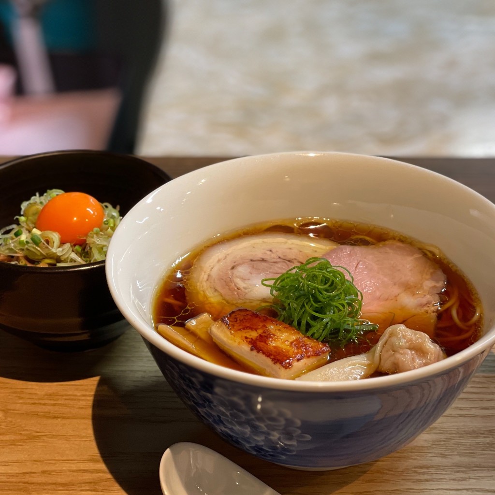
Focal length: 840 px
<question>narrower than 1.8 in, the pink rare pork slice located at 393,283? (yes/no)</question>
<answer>No</answer>
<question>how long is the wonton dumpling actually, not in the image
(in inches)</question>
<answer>2.6 in</answer>
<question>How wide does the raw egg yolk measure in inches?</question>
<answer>1.6 in</answer>
